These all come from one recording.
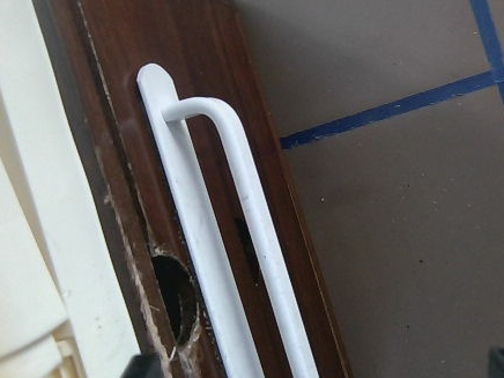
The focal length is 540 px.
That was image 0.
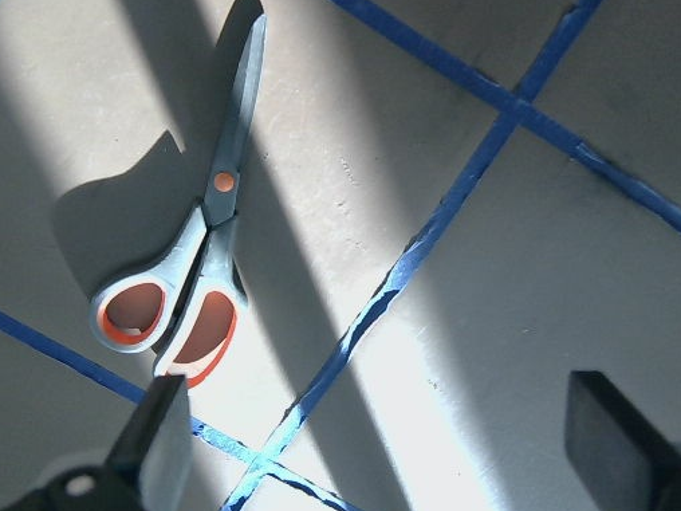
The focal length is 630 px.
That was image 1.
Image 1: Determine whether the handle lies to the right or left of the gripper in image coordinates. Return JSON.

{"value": "left"}

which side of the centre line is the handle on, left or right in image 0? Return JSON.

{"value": "left"}

